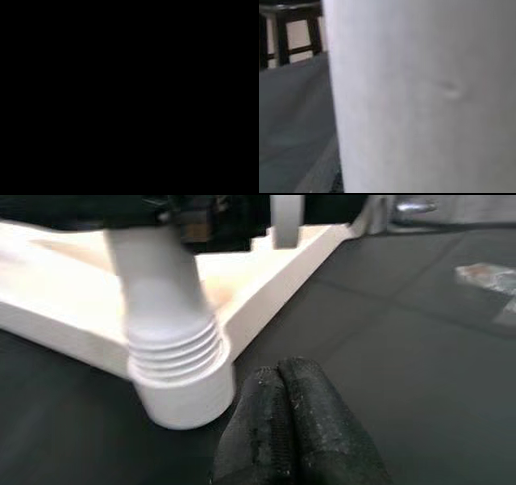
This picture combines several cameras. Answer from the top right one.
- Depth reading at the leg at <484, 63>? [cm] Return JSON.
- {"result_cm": 4}
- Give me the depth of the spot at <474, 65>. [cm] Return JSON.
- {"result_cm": 4}
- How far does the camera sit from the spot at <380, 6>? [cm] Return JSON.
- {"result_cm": 4}
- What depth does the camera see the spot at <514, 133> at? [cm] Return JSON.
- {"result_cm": 5}
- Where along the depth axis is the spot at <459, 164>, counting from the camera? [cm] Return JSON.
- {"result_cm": 5}
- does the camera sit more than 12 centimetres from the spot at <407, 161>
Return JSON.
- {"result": false}
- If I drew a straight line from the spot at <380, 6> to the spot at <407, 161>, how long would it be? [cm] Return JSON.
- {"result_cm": 2}
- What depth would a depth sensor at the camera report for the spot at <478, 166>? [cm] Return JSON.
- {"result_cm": 5}
